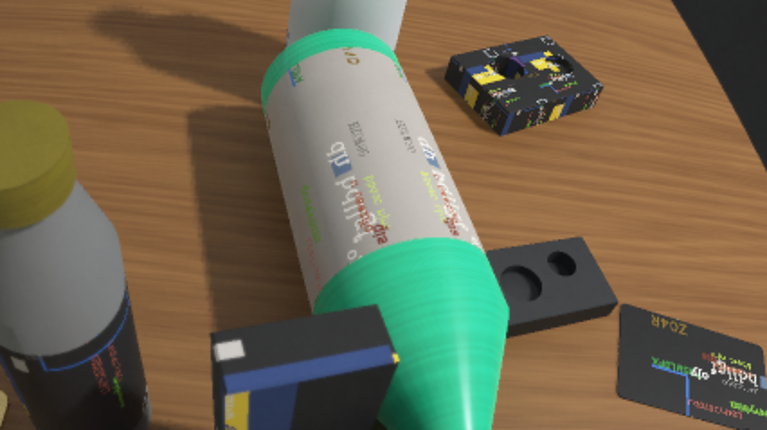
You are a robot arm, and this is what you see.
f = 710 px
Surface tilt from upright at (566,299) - 90 deg
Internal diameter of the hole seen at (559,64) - 2 centimeters
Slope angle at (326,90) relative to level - 26 deg
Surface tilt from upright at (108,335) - 0 deg
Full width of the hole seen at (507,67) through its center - 2 centimeters
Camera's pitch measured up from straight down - 43 deg
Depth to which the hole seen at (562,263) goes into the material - 1 centimeter
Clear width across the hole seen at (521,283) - 2 centimeters
